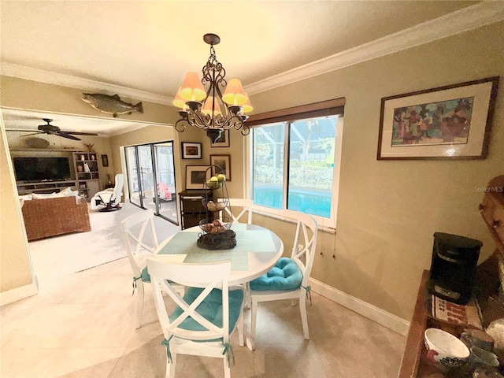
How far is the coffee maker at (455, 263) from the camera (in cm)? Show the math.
Endpoints: (460, 235), (445, 300)
Actual size ≈ 34.6 cm
Apparent size = √((460 - 445)² + (300 - 235)²) = 67 px
Focal length ≈ 190 px
Depth = focal length × actual size / apparent size = 190 × 34.6 / 67 = 98.1 cm
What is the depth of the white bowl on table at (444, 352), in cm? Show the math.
Endpoints: (426, 349), (469, 349)
Actual size ≈ 16.3 cm
Apparent size = 469 - 426 = 43 px
Depth = focal length × actual size / apparent size = 190 × 16.3 / 43 = 72.0 cm
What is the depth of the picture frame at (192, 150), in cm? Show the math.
Endpoints: (181, 150), (201, 150)
Actual size ≈ 34.4 cm
Apparent size = 201 - 181 = 20 px
Depth = focal length × actual size / apparent size = 190 × 34.4 / 20 = 326.8 cm
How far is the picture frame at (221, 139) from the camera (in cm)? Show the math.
Endpoints: (210, 144), (229, 144)
Actual size ≈ 28.6 cm
Apparent size = 229 - 210 = 19 px
Depth = focal length × actual size / apparent size = 190 × 28.6 / 19 = 286.0 cm
